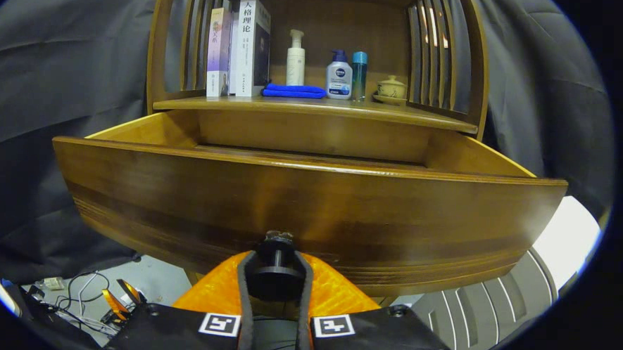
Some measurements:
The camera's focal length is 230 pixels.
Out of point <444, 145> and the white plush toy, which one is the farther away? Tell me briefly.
I don't see the white plush toy anywhere in the frame.
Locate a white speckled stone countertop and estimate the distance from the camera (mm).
This photo doesn't show any white speckled stone countertop.
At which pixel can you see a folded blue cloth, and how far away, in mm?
<294, 90>, 459 mm
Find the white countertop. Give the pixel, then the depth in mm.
I can't see the white countertop here.
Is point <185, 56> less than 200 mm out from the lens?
No
